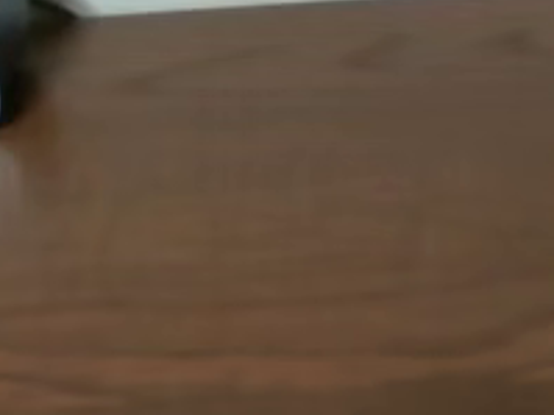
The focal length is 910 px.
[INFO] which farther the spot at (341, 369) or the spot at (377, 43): the spot at (377, 43)
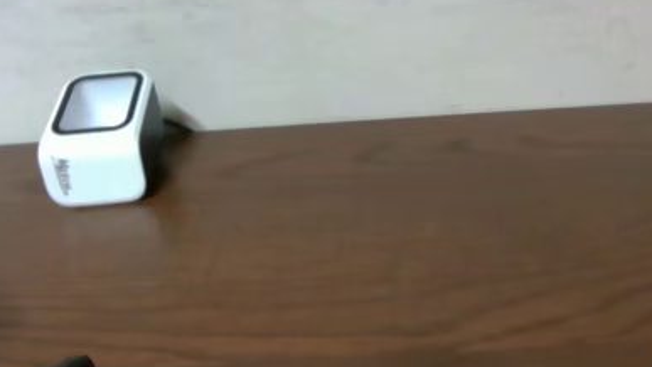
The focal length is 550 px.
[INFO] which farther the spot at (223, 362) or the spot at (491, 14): the spot at (491, 14)
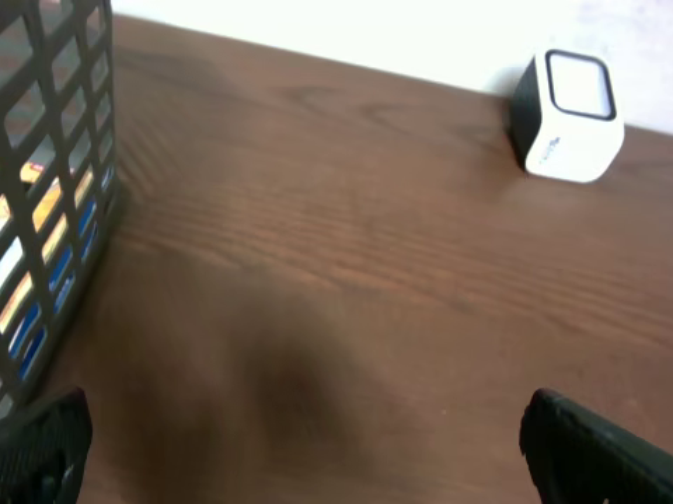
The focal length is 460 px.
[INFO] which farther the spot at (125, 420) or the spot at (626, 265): the spot at (626, 265)
